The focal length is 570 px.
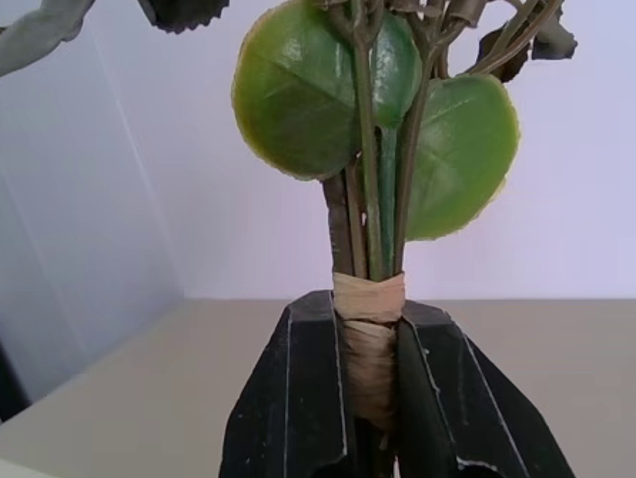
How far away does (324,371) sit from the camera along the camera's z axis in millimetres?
70

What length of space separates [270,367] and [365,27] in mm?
51

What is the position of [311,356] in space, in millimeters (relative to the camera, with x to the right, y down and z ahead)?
(-1, 15, 73)

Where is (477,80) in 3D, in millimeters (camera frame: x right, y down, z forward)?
(27, -26, 95)

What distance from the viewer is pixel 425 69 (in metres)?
0.089

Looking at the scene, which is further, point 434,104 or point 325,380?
point 434,104

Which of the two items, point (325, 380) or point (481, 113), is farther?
point (481, 113)

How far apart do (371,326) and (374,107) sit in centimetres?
3.3

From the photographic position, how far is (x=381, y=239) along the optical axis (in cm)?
8.7

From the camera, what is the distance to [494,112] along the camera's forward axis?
9.6cm

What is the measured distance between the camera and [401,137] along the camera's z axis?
3.46 inches

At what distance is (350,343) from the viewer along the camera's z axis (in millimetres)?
85

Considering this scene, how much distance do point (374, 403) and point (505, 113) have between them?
53mm

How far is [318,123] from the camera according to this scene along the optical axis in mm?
87

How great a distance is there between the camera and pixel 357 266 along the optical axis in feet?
0.289

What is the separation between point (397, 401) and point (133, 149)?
2.751 ft

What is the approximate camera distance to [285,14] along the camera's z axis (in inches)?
3.39

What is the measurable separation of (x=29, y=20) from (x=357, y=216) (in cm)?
8.0

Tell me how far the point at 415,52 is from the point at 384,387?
5.1 cm

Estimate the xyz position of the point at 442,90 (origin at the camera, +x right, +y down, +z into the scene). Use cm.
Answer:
(2.0, -2.4, 9.3)
